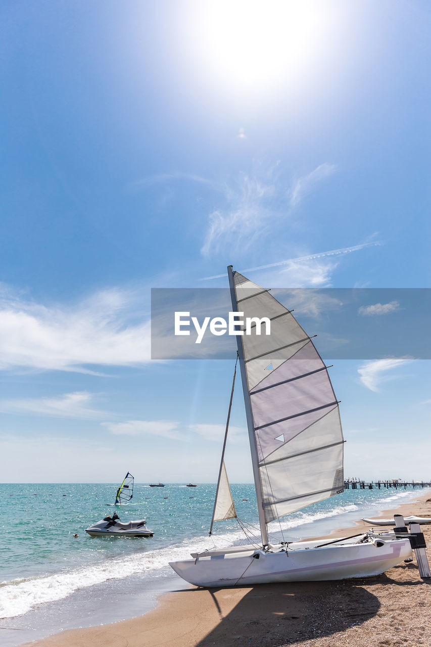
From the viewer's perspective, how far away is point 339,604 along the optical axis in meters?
9.72

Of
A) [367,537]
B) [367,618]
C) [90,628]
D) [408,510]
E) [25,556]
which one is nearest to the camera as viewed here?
[367,618]

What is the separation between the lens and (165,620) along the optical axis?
10.4 metres

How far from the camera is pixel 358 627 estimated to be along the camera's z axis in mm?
8125

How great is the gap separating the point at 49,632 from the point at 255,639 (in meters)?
5.52

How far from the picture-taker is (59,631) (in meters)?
10.1

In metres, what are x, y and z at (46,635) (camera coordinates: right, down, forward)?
(-4.21, 7.75, 9.82)

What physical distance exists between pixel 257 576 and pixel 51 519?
42684 mm

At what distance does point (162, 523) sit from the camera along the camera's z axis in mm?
39375

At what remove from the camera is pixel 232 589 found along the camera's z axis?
1227cm

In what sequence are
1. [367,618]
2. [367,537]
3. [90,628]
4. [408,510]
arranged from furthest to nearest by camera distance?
[408,510] → [367,537] → [90,628] → [367,618]

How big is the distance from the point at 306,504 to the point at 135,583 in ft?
25.0

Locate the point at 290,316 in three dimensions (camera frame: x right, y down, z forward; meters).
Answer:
(2.56, -0.23, 13.52)

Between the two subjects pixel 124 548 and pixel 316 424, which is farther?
pixel 124 548

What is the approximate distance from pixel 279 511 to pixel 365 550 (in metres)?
2.67

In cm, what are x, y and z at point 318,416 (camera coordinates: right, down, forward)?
(343, 312, 1320)

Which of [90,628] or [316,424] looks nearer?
[90,628]

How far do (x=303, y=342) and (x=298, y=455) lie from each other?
373cm

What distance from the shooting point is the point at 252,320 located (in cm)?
1364

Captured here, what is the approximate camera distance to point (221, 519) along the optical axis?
13.2 metres

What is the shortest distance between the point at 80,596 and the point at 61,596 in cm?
65

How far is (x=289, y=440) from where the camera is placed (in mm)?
12914

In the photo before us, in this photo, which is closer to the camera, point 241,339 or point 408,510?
point 241,339
